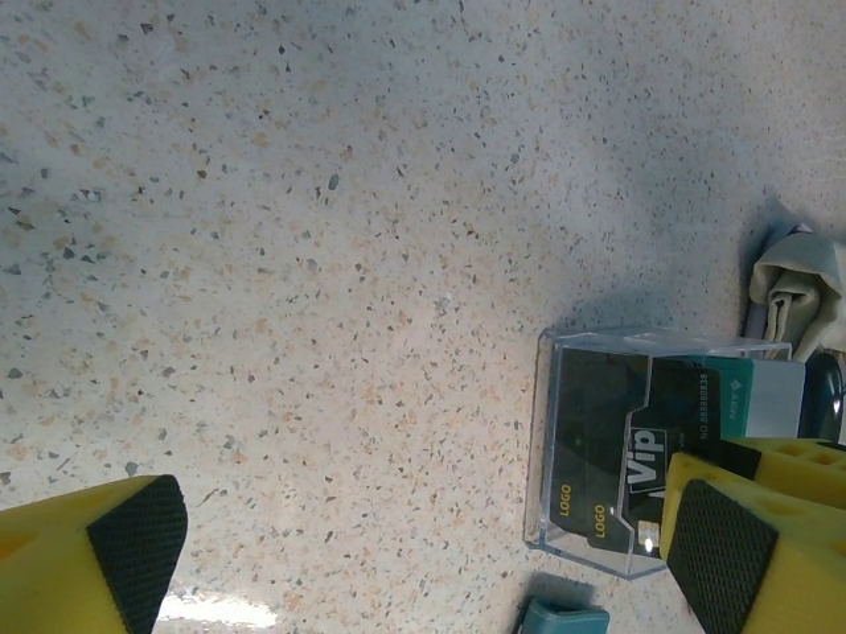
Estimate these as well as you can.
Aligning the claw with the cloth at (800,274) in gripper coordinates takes 9.5 inches right and 2.1 inches down.
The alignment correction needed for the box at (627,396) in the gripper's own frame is 3.3 inches right and 2.3 inches down.
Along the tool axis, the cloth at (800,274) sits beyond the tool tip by 9.7 inches.
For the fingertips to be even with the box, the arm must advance 4.5 inches.
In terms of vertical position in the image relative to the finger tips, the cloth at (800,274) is further up.
